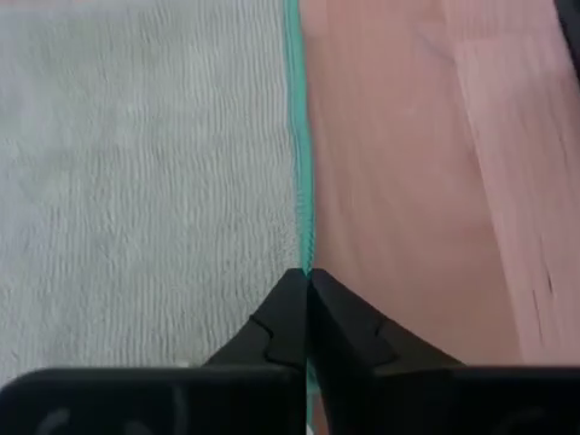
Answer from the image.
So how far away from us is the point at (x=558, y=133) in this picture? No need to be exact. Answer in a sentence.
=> The depth of the point at (x=558, y=133) is 15cm.
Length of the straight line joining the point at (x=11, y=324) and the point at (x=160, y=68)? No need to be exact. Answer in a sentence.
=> The distance separating the point at (x=11, y=324) and the point at (x=160, y=68) is roughly 11cm.
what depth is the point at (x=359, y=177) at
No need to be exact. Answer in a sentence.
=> Along the camera's viewing axis, the point at (x=359, y=177) is 14cm out.
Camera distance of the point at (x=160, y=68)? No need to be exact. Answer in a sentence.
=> The range from the camera to the point at (x=160, y=68) is 15cm.
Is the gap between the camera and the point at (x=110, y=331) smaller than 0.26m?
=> yes
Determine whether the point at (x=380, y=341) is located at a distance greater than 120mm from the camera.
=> no
